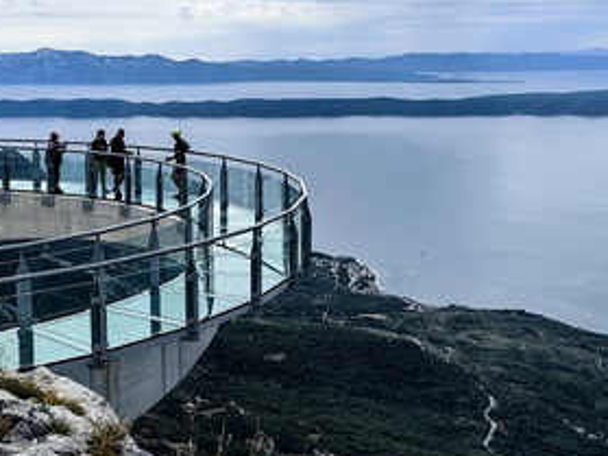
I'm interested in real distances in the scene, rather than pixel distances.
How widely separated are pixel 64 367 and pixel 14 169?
40.1ft

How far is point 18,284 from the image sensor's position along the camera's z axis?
9.58 metres

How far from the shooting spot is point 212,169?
18.1 meters

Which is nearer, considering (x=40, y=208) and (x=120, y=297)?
(x=120, y=297)

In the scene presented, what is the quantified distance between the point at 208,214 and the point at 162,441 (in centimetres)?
5314

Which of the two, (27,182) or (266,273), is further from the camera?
(27,182)

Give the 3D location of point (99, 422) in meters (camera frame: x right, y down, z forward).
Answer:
(-1.32, 1.26, 6.48)

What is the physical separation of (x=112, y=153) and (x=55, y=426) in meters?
13.6

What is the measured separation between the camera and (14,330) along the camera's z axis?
9.79 m

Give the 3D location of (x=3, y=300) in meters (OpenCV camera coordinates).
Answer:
(-2.86, 0.69, 9.44)

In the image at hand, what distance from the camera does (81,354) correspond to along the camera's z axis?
1028cm

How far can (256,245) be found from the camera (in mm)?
12634

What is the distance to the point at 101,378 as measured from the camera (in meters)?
10.8

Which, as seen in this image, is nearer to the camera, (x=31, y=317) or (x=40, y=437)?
(x=40, y=437)

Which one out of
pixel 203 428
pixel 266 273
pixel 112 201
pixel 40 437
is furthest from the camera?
pixel 203 428

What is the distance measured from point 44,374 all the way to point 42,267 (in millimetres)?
3845

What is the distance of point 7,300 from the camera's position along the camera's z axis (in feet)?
31.2

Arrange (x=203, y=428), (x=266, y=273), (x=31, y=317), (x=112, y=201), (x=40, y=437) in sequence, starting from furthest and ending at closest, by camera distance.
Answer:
(x=203, y=428) > (x=112, y=201) > (x=266, y=273) > (x=31, y=317) > (x=40, y=437)

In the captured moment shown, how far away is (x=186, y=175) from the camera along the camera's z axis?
60.8 feet

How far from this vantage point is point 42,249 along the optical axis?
12.7 metres

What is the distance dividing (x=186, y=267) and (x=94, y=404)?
15.2 feet

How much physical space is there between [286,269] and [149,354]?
285 centimetres

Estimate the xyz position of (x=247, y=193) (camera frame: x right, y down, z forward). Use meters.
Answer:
(-0.98, -0.60, 17.39)
